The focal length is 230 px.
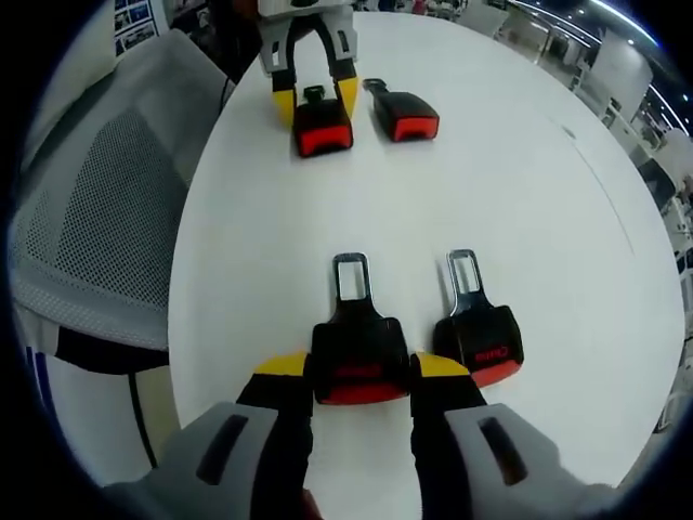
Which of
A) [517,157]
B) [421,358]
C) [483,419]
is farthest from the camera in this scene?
[517,157]

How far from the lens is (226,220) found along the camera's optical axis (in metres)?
0.171

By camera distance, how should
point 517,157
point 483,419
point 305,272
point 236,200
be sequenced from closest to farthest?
point 483,419 < point 305,272 < point 236,200 < point 517,157

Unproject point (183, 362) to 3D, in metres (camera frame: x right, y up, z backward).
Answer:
(-0.125, -0.076, -0.122)

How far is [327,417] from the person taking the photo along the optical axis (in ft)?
0.378

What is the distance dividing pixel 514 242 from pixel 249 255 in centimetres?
21.8

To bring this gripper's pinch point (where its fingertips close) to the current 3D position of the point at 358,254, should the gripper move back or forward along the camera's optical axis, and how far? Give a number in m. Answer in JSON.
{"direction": "forward", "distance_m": 0.029}

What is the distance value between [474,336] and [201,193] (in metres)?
0.255

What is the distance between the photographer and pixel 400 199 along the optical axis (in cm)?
17.9

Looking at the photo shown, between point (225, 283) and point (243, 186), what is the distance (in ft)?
0.302

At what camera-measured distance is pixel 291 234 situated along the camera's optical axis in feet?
0.542

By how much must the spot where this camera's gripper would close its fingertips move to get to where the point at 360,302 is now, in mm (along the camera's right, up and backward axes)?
(0, 36, -9)

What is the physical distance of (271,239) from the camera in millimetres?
163

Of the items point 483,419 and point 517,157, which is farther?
point 517,157

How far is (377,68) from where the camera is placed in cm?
29.8

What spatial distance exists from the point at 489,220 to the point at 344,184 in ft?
0.425

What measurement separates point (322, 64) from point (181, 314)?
1.452 ft

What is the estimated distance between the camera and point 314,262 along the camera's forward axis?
15.6cm

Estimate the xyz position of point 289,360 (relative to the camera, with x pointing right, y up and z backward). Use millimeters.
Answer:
(-29, -46, -95)

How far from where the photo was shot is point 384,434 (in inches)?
4.34

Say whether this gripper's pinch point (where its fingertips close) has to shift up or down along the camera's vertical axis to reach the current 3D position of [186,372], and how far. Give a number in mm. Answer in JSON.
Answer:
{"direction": "down", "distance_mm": 21}

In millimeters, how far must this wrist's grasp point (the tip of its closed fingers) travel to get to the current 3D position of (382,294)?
47

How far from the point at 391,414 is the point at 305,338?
0.237 feet

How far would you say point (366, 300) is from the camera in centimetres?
13.5

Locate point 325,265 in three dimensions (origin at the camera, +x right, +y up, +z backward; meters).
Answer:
(-0.019, -0.005, -0.155)

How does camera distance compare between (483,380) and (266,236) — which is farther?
(266,236)

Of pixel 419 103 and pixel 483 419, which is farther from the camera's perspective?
pixel 419 103
